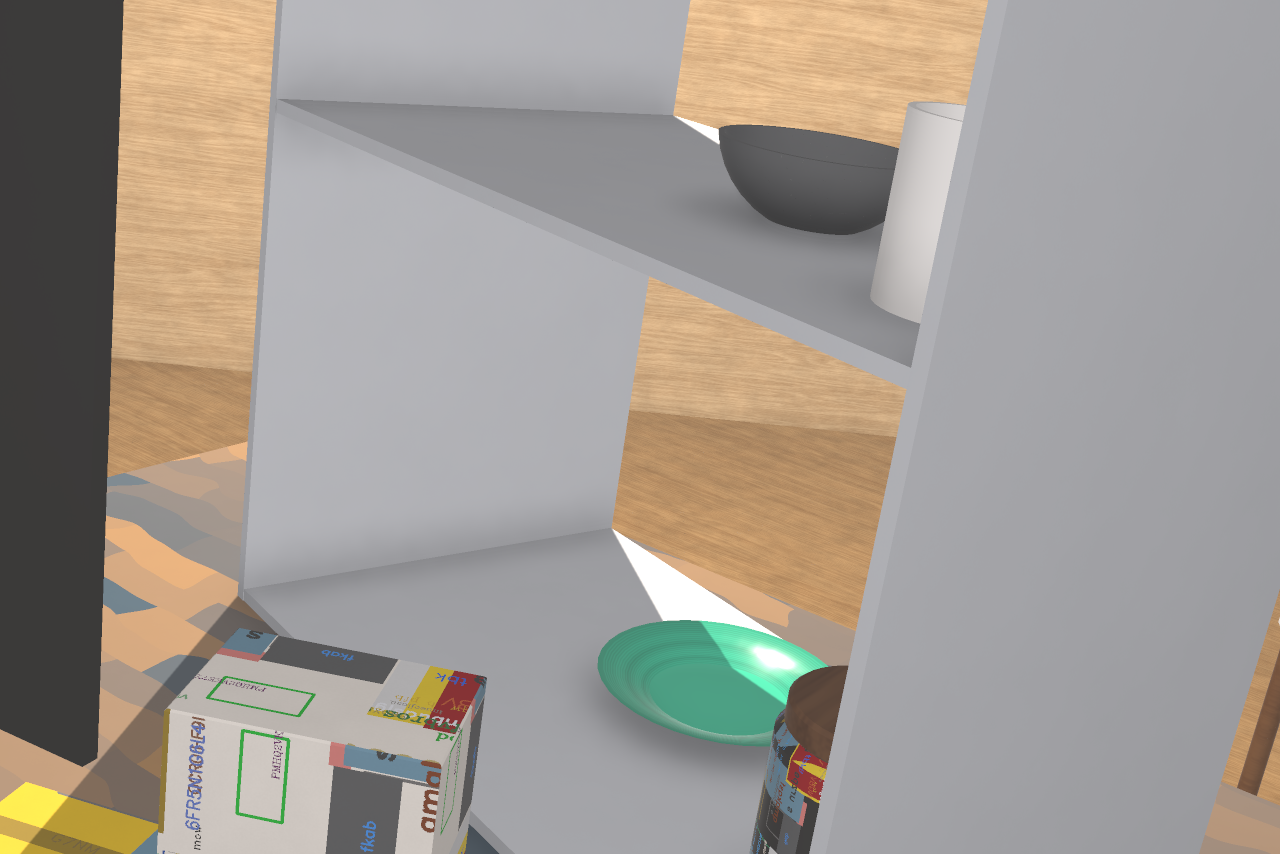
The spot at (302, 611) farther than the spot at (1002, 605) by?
~0.369 m
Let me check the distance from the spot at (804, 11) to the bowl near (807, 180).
~3.137 m
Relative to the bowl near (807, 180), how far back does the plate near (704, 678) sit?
~0.250 m
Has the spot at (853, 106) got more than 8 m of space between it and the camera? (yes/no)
no
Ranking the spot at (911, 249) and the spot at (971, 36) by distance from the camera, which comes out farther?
the spot at (971, 36)
